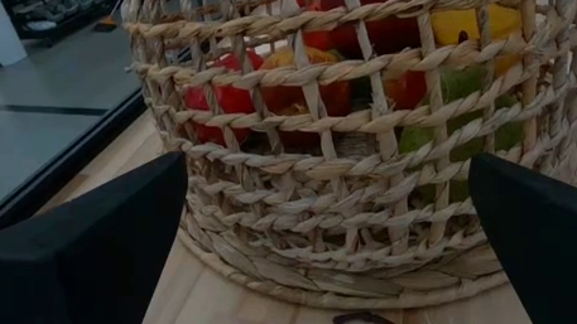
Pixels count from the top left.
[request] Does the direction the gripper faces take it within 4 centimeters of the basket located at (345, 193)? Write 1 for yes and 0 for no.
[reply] 0
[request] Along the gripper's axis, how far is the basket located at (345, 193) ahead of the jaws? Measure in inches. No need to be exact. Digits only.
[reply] 3
